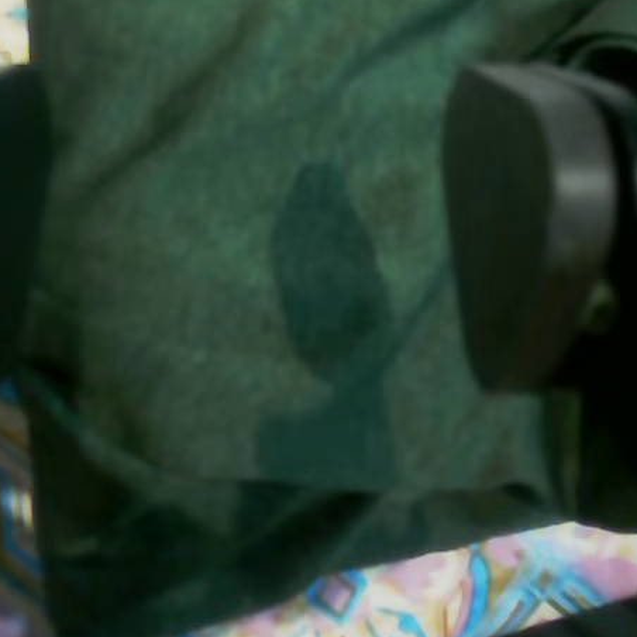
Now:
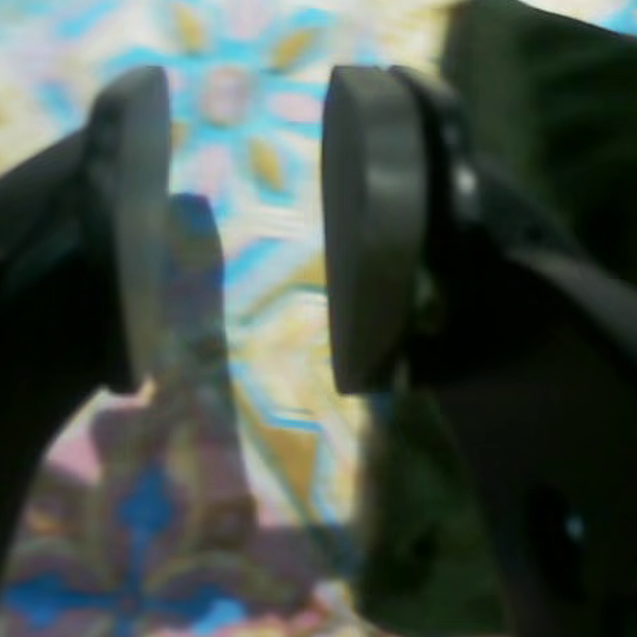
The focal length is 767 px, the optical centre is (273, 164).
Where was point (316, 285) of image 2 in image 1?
out of view
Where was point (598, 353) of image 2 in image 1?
on the gripper
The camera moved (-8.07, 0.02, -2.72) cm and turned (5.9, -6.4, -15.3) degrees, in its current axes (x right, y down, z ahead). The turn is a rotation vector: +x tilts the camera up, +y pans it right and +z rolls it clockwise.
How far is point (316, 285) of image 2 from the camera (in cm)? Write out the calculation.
In image 1: out of view, so can't triangulate
Depth ≈ 21.0 cm
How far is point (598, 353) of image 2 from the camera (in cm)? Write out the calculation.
In image 1: it moves with the camera, so can't triangulate
Depth ≈ 6.9 cm
